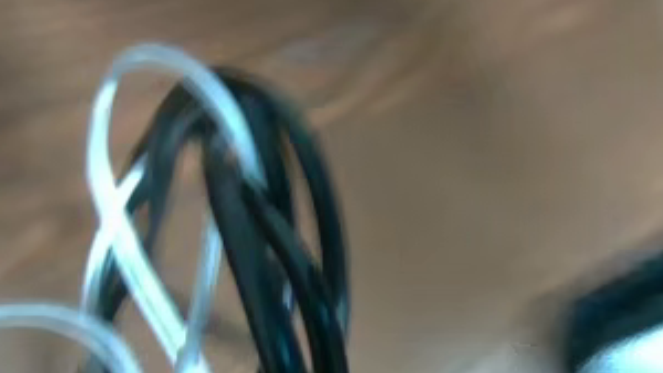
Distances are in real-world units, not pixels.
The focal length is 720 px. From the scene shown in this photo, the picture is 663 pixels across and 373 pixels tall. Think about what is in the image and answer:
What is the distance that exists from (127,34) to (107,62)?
17 millimetres

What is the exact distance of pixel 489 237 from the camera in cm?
47.0

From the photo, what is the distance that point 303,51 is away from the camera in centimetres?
37.6

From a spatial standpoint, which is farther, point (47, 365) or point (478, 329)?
point (478, 329)

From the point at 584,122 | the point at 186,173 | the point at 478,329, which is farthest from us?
the point at 584,122

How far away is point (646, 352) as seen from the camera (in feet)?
0.358

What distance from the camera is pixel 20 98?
0.887ft

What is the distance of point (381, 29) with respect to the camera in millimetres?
424

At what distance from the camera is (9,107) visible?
0.266 meters

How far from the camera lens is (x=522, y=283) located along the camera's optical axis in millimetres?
490

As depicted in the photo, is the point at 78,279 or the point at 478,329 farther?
the point at 478,329

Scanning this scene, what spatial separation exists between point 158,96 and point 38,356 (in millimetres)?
118

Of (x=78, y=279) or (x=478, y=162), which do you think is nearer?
(x=78, y=279)

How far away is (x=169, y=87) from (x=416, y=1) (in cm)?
19.6

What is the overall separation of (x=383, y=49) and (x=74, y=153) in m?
0.203

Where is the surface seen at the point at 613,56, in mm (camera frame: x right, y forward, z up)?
(250, 643, 115)

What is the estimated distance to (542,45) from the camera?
1.828 feet

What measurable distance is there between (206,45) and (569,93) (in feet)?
1.132

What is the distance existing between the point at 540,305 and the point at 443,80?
17.5 centimetres

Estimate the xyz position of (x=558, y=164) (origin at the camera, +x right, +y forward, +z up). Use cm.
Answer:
(17.2, 54.8, 1.6)

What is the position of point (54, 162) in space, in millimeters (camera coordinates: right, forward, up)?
(-106, 275, 9)

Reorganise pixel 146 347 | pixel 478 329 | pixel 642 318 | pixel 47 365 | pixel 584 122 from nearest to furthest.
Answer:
1. pixel 642 318
2. pixel 47 365
3. pixel 146 347
4. pixel 478 329
5. pixel 584 122

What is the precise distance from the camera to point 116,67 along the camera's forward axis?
30.0 centimetres
